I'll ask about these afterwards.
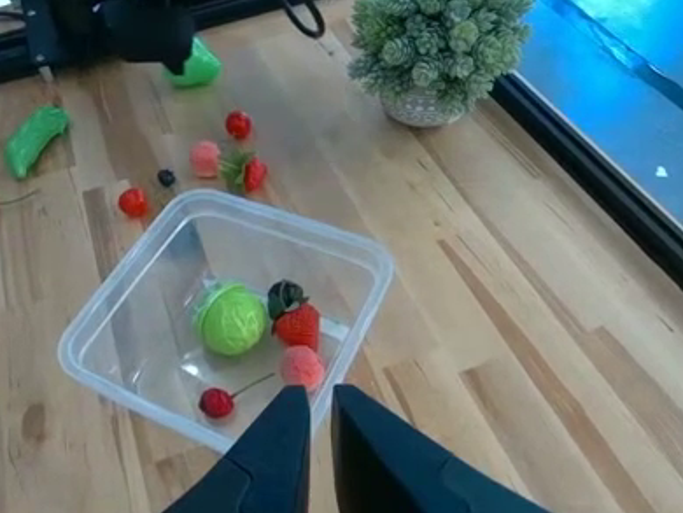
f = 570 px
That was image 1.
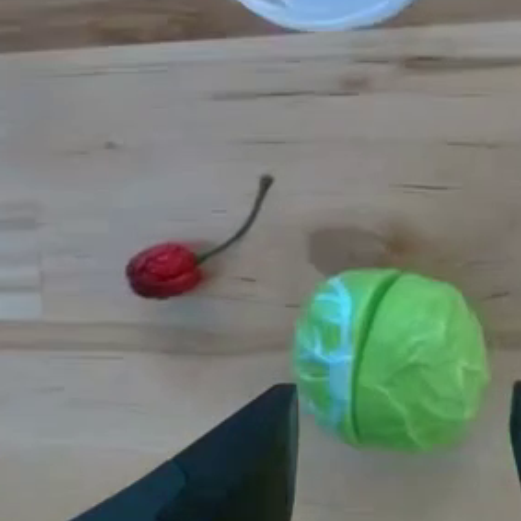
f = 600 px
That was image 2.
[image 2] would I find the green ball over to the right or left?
right
